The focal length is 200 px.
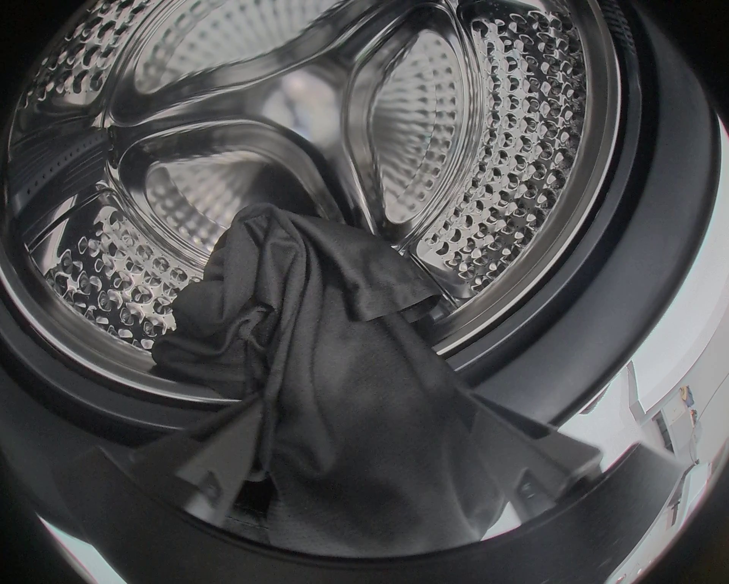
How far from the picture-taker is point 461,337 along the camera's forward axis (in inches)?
4.79

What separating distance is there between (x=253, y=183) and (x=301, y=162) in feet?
0.217

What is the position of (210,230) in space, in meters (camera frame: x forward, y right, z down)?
(0.222, -0.211, -0.085)

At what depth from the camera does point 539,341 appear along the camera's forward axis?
0.092 meters

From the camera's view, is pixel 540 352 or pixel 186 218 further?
pixel 186 218

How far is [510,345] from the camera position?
0.103 meters

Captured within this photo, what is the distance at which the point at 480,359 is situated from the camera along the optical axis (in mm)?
109

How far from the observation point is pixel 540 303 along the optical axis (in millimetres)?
99

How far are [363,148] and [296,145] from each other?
0.077 metres

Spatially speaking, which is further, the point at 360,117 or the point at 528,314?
the point at 360,117

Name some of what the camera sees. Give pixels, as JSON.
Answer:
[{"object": "steel drum", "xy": [426, 114]}, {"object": "garment", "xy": [357, 365]}]

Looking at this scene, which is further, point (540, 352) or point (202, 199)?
point (202, 199)

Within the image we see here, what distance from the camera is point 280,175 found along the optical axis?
0.196 metres

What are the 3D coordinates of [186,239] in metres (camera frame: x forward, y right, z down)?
(0.206, -0.240, -0.071)

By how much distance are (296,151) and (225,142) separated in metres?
0.080

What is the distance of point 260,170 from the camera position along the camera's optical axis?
189 millimetres

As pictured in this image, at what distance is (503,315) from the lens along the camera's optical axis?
11.5 cm

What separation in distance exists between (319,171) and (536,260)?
0.736 feet
